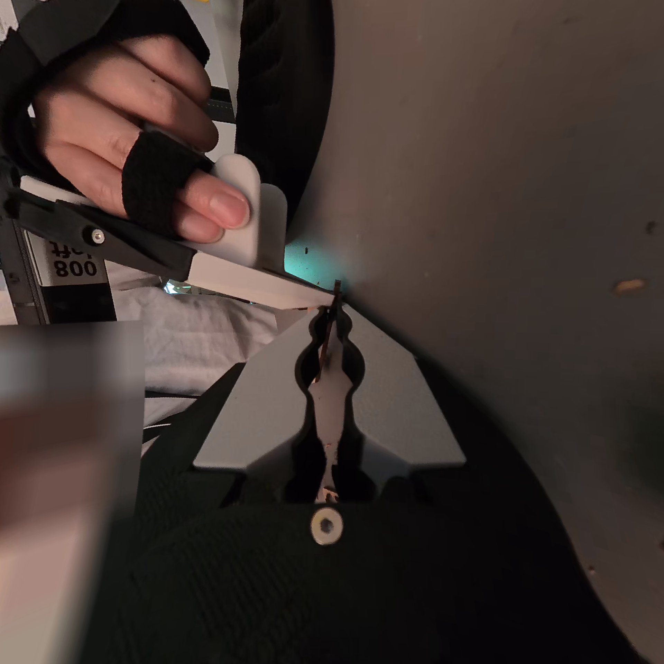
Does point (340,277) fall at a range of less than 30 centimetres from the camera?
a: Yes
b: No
a
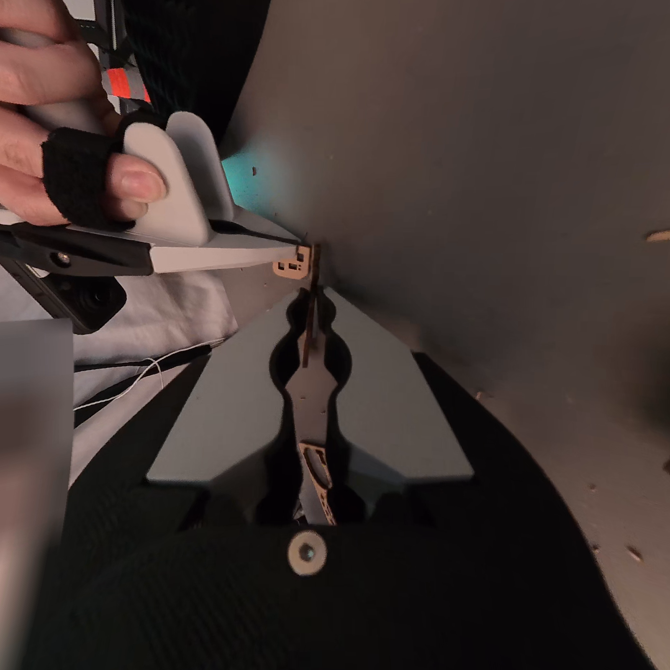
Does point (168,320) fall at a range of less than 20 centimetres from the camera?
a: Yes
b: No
b
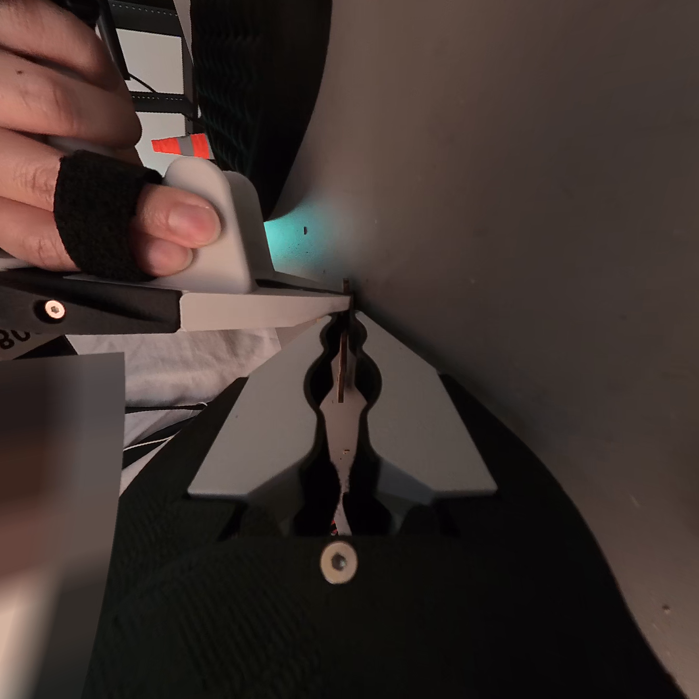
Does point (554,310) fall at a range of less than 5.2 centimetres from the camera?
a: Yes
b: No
b
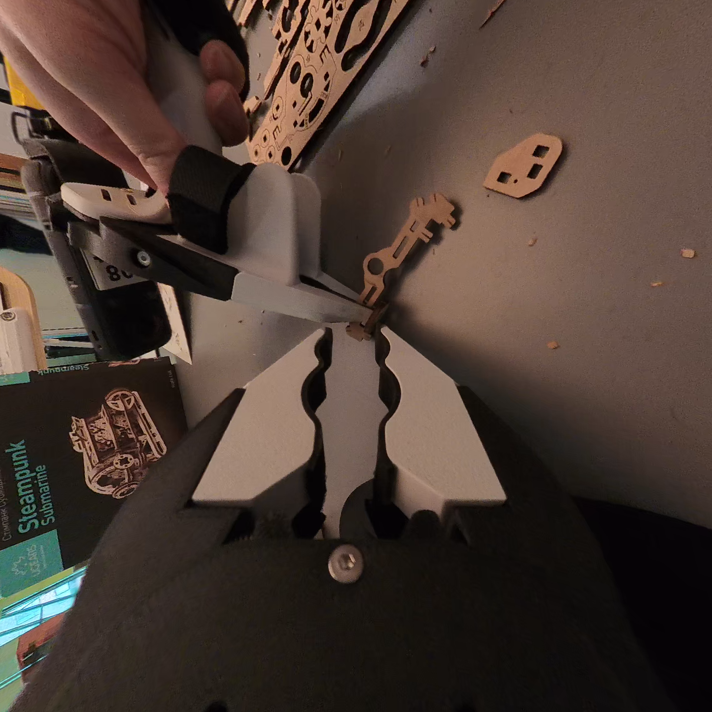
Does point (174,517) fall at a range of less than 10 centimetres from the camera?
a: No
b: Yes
b
